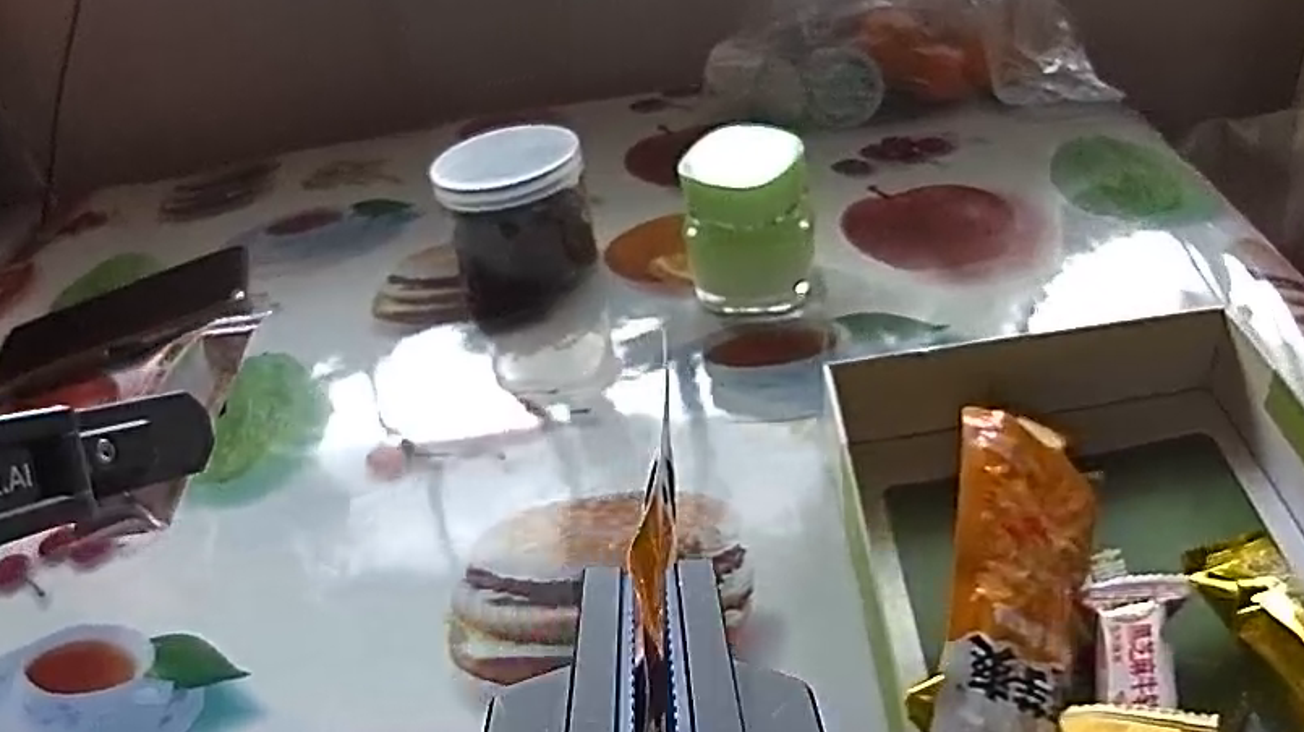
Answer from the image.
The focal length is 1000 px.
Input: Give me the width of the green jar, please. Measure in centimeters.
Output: around 5.2 cm
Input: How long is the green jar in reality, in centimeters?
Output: around 8.1 cm
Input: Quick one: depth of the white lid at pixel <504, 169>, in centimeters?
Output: around 43.6 cm
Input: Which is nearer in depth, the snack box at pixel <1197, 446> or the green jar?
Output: the snack box
